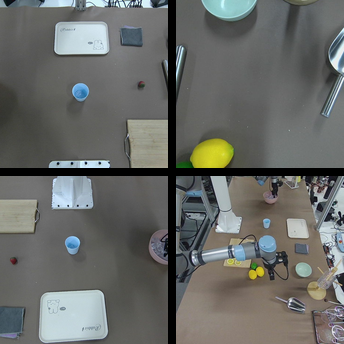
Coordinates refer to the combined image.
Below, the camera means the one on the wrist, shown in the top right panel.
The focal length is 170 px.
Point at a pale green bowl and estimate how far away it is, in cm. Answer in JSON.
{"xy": [229, 4], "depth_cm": 43.4}
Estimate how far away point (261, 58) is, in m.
0.418
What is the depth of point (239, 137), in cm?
39.7
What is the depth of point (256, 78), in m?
0.413
